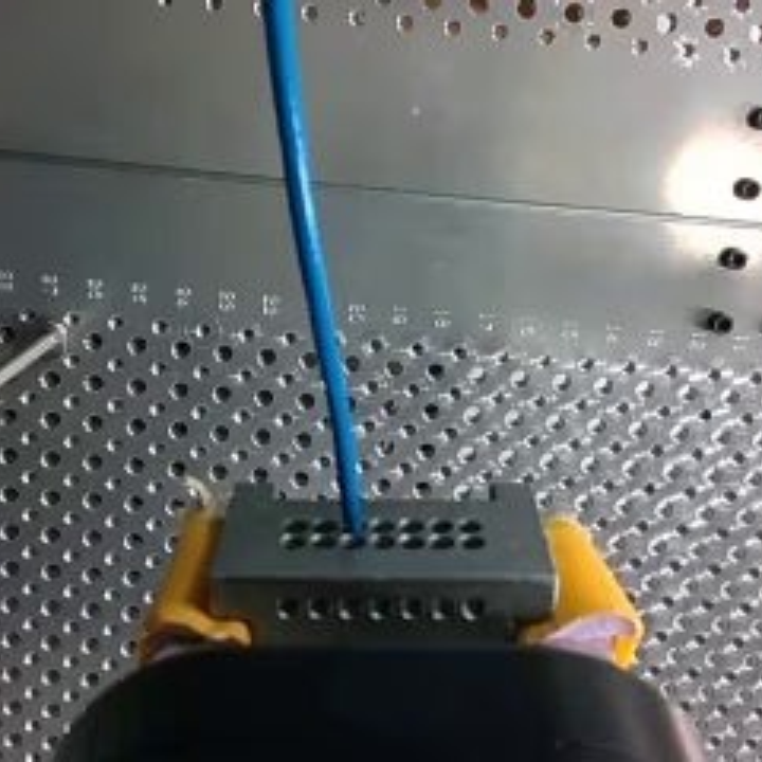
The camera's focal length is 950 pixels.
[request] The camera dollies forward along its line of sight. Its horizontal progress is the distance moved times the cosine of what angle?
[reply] 74 degrees
